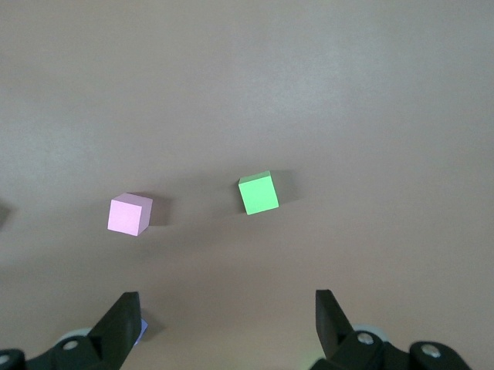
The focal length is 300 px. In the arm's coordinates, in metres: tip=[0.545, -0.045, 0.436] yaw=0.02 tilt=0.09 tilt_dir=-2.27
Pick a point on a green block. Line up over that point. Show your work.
Green block: pixel (258, 192)
Where the gripper would land: (253, 180)
Error right in the image ≈ 0.009 m
Error up in the image ≈ -0.022 m
Image right, in the arm's axes = (cos(yaw), sin(yaw)) = (cos(0.02), sin(0.02)) = (1.000, 0.020)
Image up, in the arm's axes = (-sin(yaw), cos(yaw)) = (-0.020, 1.000)
Move = error right * image right + error up * image up = 0.009 * (1.000, 0.020) + (-0.022) * (-0.020, 1.000) = (0.009, -0.022) m
New position = tip + move = (0.545, -0.045) + (0.009, -0.022) = (0.554, -0.067) m
Distance to move = sqrt(0.009^2 + (-0.022)^2) = 0.024 m
Already lined up (within 0.02 m)? 0.024 >= 0.02, so no
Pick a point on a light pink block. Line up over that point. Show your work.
Light pink block: pixel (129, 217)
Where the gripper would land: (253, 180)
Error right in the image ≈ -0.231 m
Error up in the image ≈ -0.068 m
Image right, in the arm's axes = (cos(yaw), sin(yaw)) = (cos(0.02), sin(0.02)) = (1.000, 0.020)
Image up, in the arm's axes = (-sin(yaw), cos(yaw)) = (-0.020, 1.000)
Move = error right * image right + error up * image up = -0.231 * (1.000, 0.020) + (-0.068) * (-0.020, 1.000) = (-0.230, -0.073) m
New position = tip + move = (0.545, -0.045) + (-0.230, -0.073) = (0.315, -0.118) m
Distance to move = sqrt((-0.230)^2 + (-0.073)^2) = 0.241 m
Already lined up (within 0.02 m)? 0.241 >= 0.02, so no
